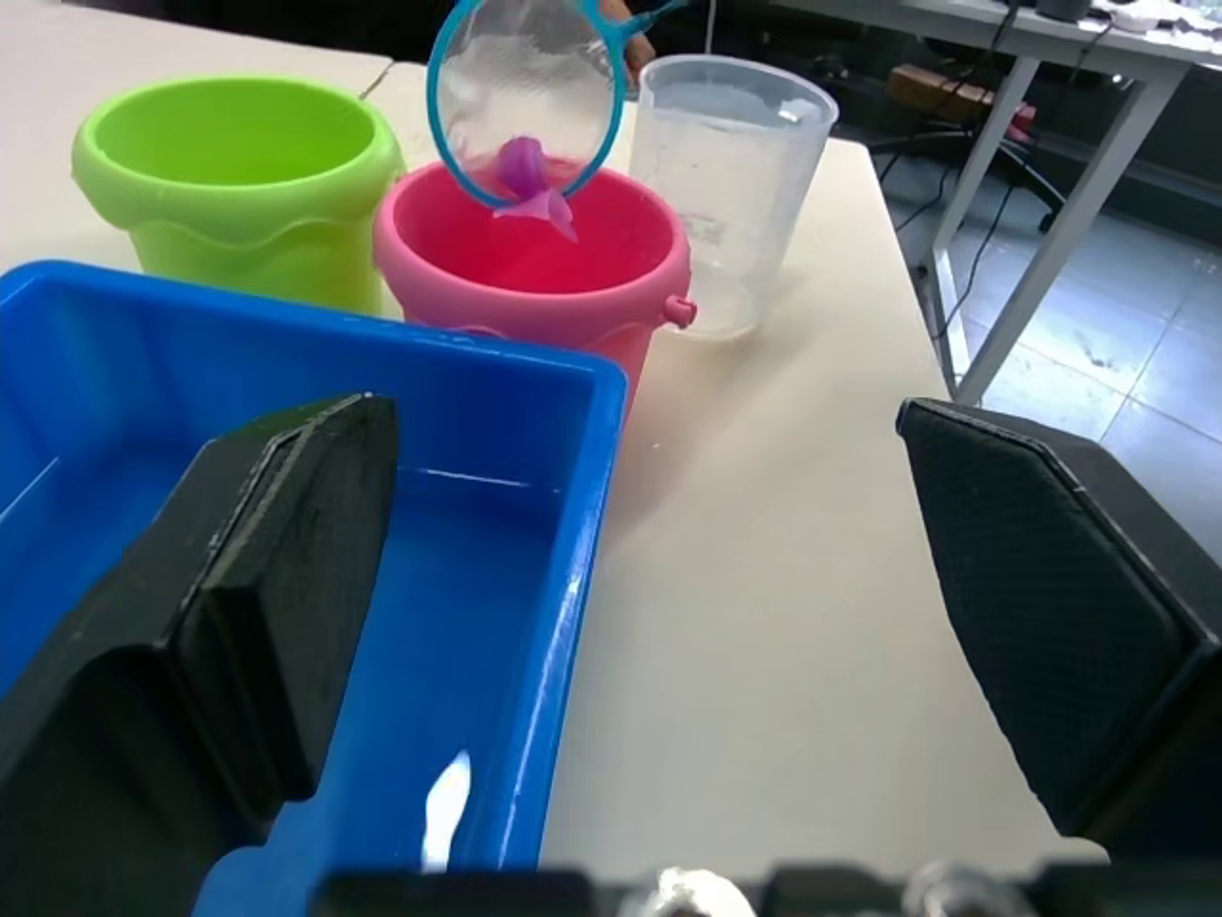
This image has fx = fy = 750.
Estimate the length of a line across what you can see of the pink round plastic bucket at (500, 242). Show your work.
True size ≈ 11.2 cm
Edge pixels: (383, 204), (691, 304)
Size in the image = √((691 - 383)² + (304 - 204)²) = 324 px
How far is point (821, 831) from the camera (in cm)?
21.3
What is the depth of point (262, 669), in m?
0.06
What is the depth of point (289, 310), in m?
0.23
